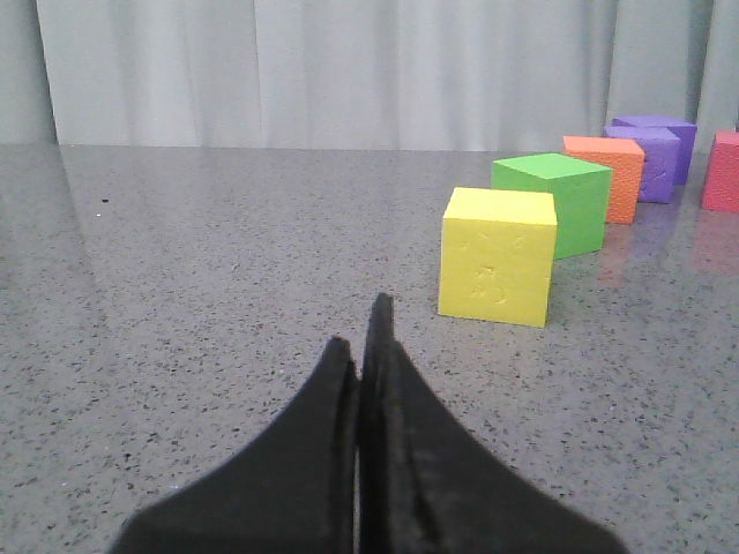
- the yellow cube seen at x=499, y=236 width estimate: 59 millimeters
- measured depth of the yellow cube seen at x=499, y=236: 306 millimeters
- the orange cube seen at x=621, y=155 camera depth: 457 millimeters
